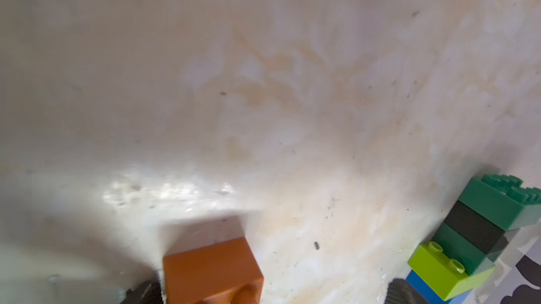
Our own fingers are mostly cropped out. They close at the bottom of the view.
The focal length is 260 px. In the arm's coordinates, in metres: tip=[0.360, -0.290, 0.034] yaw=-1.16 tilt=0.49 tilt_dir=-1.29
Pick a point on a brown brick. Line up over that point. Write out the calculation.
Brown brick: at (214, 289)
Where the gripper would land: (267, 291)
Gap right in the picture ≈ -0.018 m
Gap up in the picture ≈ 0.010 m
Picture right, in the arm's axes = (cos(yaw), sin(yaw)) = (cos(-1.16), sin(-1.16)) = (0.399, -0.917)
Picture up, in the arm's axes = (-sin(yaw), cos(yaw)) = (0.917, 0.399)
Move = gap right × picture right + gap up × picture up = -0.018 × (0.399, -0.917) + 0.010 × (0.917, 0.399) = (0.002, 0.020) m
Goal = tip + move = (0.360, -0.290) + (0.002, 0.020) = (0.362, -0.270) m
Length of the move = √(0.002² + 0.020²) = 0.02010 m
Lined up to begin with (within 0.02 m)? 0.02010 ≥ 0.02, so no
